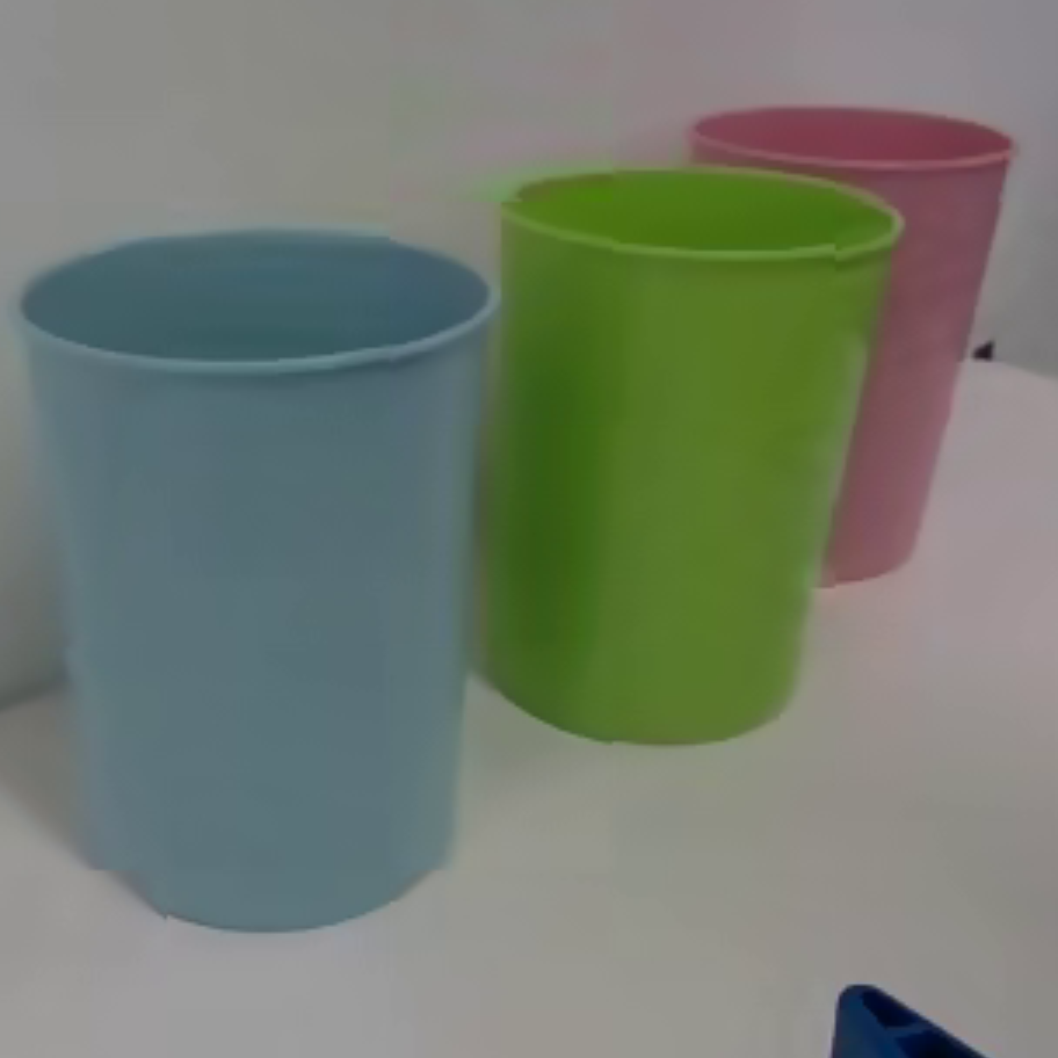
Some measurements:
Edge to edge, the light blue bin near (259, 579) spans 141 mm.
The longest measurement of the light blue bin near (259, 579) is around 267 mm.
